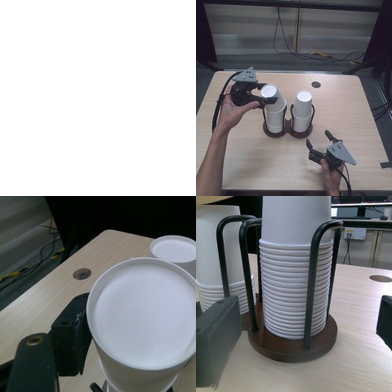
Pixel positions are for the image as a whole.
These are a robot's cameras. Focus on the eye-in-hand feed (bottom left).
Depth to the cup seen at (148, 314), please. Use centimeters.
Roughly 8 centimeters.
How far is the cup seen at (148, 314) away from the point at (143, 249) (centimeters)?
Roughly 49 centimeters.
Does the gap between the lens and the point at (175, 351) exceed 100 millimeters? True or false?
False.
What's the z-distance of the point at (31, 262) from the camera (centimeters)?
Roughly 178 centimeters.
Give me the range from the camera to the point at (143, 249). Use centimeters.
Roughly 53 centimeters.
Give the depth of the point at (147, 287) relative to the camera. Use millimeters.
Roughly 85 millimeters.
